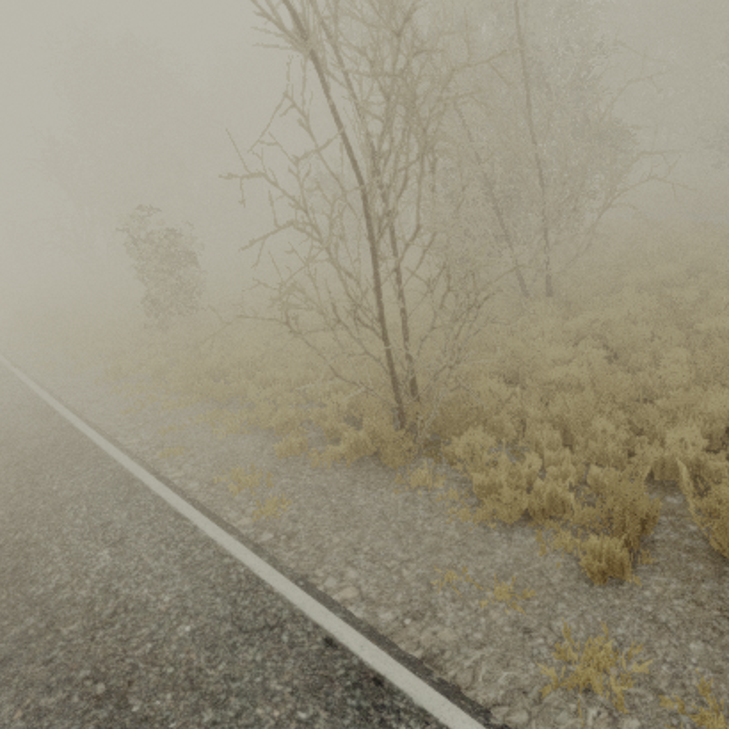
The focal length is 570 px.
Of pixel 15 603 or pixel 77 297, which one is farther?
pixel 77 297

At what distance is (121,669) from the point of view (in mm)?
4823

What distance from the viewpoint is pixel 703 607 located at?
15.5ft

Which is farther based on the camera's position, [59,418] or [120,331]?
[120,331]

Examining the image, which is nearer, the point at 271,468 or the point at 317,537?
the point at 317,537

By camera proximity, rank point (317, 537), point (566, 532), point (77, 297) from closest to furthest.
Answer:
point (566, 532), point (317, 537), point (77, 297)

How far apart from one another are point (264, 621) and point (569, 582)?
9.05 feet

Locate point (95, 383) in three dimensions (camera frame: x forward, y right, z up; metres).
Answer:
(13.70, -6.49, -0.42)

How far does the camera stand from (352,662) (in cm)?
458

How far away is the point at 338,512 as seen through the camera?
687cm

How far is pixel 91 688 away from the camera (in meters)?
4.67

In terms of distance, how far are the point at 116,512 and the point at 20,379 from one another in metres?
9.54

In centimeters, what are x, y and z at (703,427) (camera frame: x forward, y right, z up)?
(704, 416, -76)

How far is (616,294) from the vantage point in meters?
13.4

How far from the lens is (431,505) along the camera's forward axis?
6.69 metres

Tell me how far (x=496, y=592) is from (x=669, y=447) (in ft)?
9.13

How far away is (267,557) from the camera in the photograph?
6133 millimetres

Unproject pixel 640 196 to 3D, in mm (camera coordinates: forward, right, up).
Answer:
(27403, 13420, 8226)

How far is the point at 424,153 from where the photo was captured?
250 inches

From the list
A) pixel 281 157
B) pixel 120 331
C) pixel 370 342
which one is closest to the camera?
pixel 370 342
